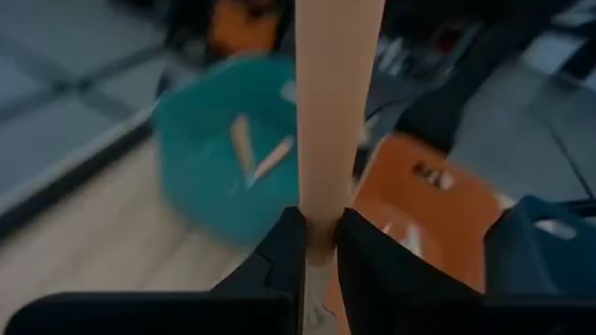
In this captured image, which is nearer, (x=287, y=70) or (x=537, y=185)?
(x=287, y=70)

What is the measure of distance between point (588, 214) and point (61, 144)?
1739 mm

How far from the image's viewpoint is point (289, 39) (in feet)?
9.261

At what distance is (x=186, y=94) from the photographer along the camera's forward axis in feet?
1.347

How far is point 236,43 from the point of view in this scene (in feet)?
8.146

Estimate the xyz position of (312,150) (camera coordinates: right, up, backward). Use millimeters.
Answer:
(3, 4, -84)

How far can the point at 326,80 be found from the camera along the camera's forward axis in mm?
73

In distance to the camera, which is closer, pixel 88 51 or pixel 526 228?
pixel 526 228

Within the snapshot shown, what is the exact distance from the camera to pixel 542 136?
146.37 inches

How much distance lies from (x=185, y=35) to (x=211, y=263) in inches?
103.79

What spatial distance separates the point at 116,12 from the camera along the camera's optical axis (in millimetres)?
2525

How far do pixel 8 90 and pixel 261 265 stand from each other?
6.777 feet

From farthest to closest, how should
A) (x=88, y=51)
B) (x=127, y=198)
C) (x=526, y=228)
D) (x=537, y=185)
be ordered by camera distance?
(x=537, y=185), (x=88, y=51), (x=526, y=228), (x=127, y=198)

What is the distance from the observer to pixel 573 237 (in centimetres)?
53.2

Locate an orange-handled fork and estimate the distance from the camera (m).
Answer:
[336,89], 0.074 m

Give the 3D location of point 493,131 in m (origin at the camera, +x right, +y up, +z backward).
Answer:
(1.872, 0.346, -3.355)

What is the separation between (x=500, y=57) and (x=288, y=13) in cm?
225.0

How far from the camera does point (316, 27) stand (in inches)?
2.63
